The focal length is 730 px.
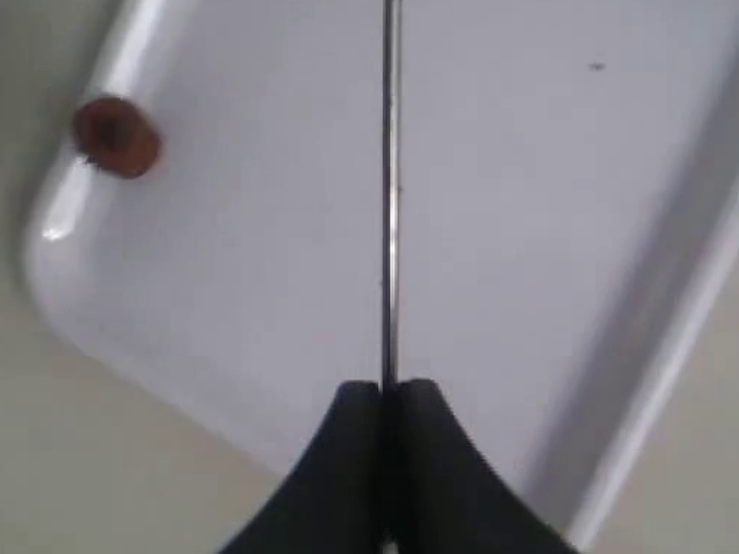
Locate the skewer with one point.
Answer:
(389, 130)

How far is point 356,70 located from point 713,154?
10.5 centimetres

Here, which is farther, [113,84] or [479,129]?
[113,84]

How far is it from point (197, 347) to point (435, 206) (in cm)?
8.9

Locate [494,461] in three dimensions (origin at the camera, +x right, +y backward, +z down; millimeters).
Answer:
(35, -210, 52)

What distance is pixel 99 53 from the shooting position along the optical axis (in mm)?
246

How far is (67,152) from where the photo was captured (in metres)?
0.244

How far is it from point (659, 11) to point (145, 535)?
22.3 centimetres

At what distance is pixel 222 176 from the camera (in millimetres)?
233

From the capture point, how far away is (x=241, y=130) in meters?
0.231

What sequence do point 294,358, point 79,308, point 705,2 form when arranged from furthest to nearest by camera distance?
point 79,308, point 294,358, point 705,2

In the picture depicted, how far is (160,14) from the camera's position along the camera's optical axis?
235mm

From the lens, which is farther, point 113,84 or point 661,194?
point 113,84

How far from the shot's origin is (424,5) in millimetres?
215

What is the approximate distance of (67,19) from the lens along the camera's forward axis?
0.249 meters

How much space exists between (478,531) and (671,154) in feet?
0.502

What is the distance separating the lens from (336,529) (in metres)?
0.077

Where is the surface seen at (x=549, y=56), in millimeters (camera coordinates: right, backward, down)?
(52, -206, -63)
